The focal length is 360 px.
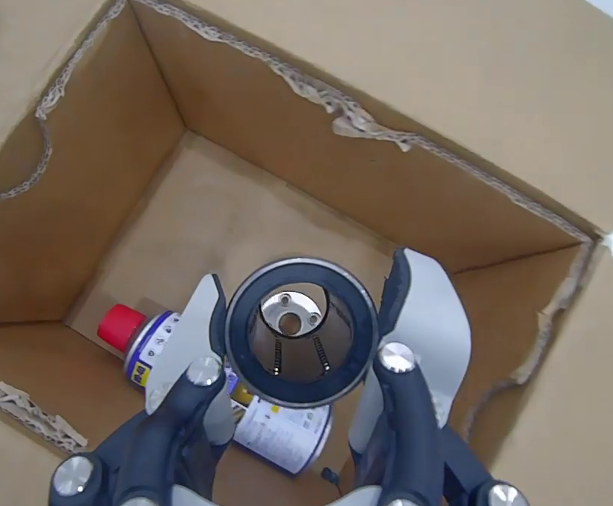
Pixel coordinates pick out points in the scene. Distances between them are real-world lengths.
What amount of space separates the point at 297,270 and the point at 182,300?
0.237 metres

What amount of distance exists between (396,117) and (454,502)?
17.8cm

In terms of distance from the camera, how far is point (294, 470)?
0.811ft

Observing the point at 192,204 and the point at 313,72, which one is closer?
the point at 313,72

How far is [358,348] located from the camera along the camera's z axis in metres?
0.103

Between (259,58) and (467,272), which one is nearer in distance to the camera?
(259,58)

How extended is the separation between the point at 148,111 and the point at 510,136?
25.1 centimetres

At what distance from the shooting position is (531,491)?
17.1 cm

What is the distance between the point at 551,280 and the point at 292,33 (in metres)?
0.199

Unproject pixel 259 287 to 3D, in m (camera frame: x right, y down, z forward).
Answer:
(-0.015, 0.011, 0.111)

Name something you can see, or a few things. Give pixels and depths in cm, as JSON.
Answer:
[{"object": "metal cylinder", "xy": [338, 376], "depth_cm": 10.5}, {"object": "box", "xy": [300, 144], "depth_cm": 26.3}]

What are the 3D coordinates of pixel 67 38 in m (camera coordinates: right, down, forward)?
(-0.131, -0.118, 0.190)

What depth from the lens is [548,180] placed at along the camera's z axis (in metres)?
0.194

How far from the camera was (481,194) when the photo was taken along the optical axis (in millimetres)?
209

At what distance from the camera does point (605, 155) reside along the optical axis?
0.198 m

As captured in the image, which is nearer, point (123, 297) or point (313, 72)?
point (313, 72)

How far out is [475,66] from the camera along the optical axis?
19.9cm

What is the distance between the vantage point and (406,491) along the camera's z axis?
5.9cm
